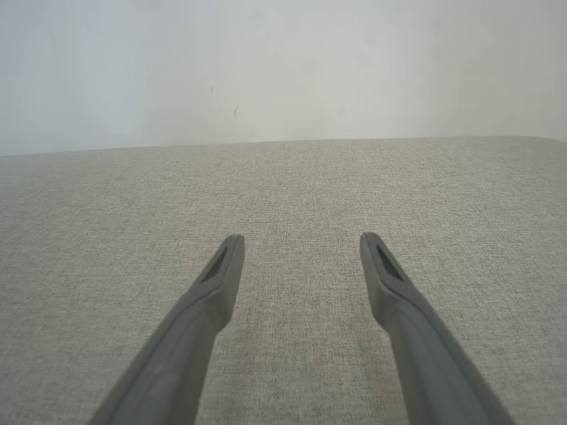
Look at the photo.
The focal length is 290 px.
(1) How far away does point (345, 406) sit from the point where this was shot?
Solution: The picture puts point (345, 406) at a depth of 104 millimeters.
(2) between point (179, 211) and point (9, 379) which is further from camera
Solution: Between point (179, 211) and point (9, 379), the more distant from the lens is point (179, 211).
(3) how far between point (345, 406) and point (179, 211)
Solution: Straight-line distance, point (345, 406) to point (179, 211): 171 millimeters.
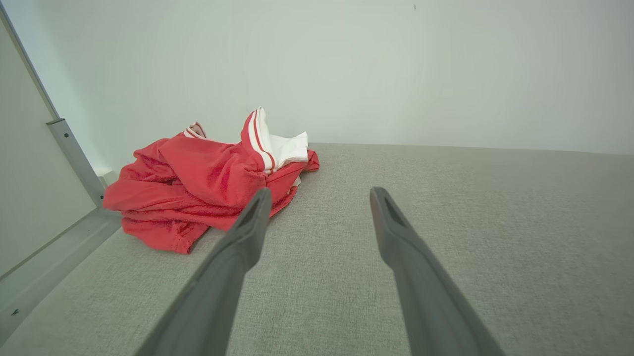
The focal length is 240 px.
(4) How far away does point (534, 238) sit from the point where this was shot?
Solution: The picture puts point (534, 238) at a depth of 237 millimeters.
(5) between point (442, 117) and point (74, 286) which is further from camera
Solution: Between point (442, 117) and point (74, 286), the more distant from the lens is point (442, 117).
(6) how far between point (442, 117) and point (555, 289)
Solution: Straight-line distance, point (442, 117) to point (555, 289): 494 millimeters.
